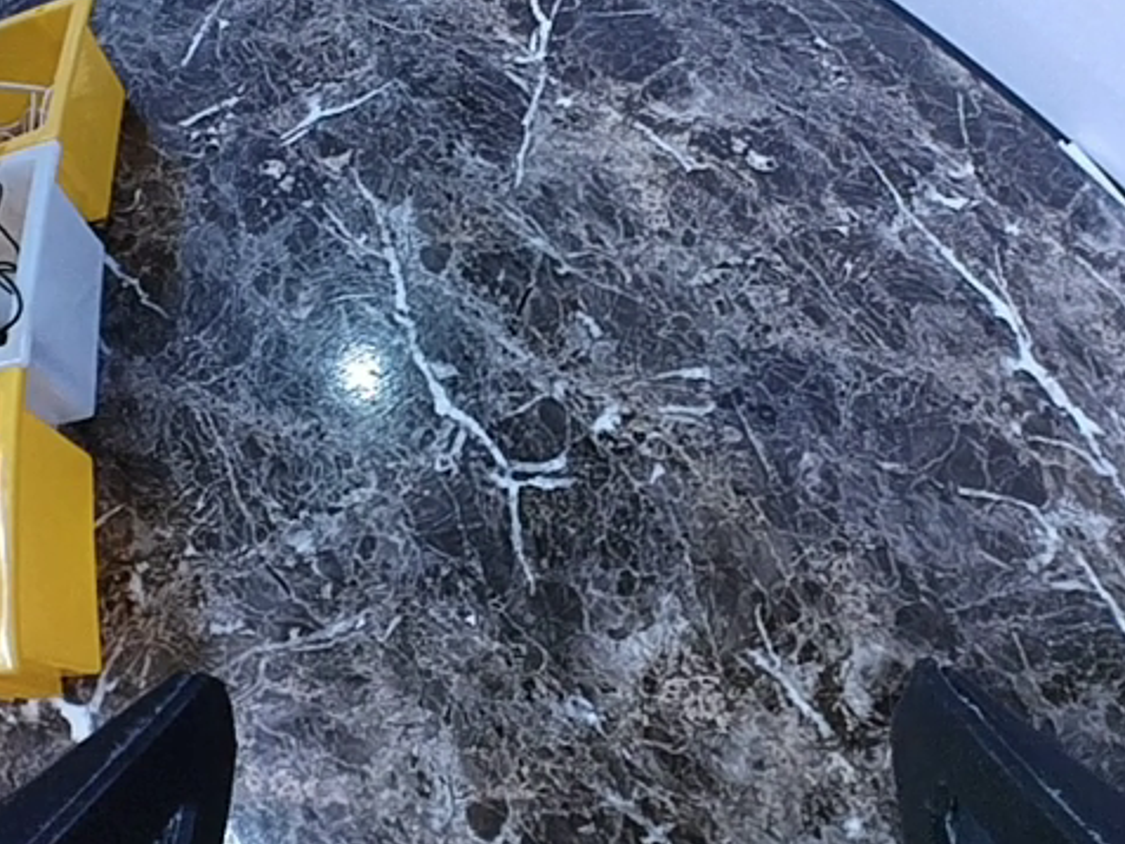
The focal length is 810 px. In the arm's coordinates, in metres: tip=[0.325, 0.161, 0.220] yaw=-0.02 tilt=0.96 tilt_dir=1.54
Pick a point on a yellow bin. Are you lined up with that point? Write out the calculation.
Yellow bin: pixel (29, 482)
Where the gripper would land, going straight down: (559, 734)
Gap right in the image ~ -0.206 m
Gap up in the image ~ 0.074 m
Image right, in the arm's axes = (cos(yaw), sin(yaw)) = (cos(-0.02), sin(-0.02)) = (1.000, -0.020)
Image up, in the arm's axes = (-sin(yaw), cos(yaw)) = (0.020, 1.000)
Move = gap right * image right + gap up * image up = -0.206 * (1.000, -0.020) + 0.074 * (0.020, 1.000) = (-0.205, 0.078) m
Goal = tip + move = (0.325, 0.161) + (-0.205, 0.078) = (0.120, 0.239) m
Distance to move = sqrt((-0.205)**2 + 0.078**2) = 0.219 m
Lined up (within 0.02 m)? 0.219 >= 0.02, so no
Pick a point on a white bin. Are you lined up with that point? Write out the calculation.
White bin: pixel (60, 262)
Where the gripper would land, going straight down: (559, 734)
Gap right in the image ~ -0.232 m
Gap up in the image ~ 0.182 m
Image right, in the arm's axes = (cos(yaw), sin(yaw)) = (cos(-0.02), sin(-0.02)) = (1.000, -0.020)
Image up, in the arm's axes = (-sin(yaw), cos(yaw)) = (0.020, 1.000)
Move = gap right * image right + gap up * image up = -0.232 * (1.000, -0.020) + 0.182 * (0.020, 1.000) = (-0.228, 0.187) m
Goal = tip + move = (0.325, 0.161) + (-0.228, 0.187) = (0.097, 0.348) m
Distance to move = sqrt((-0.228)**2 + 0.187**2) = 0.295 m
Lined up (within 0.02 m)? 0.295 >= 0.02, so no
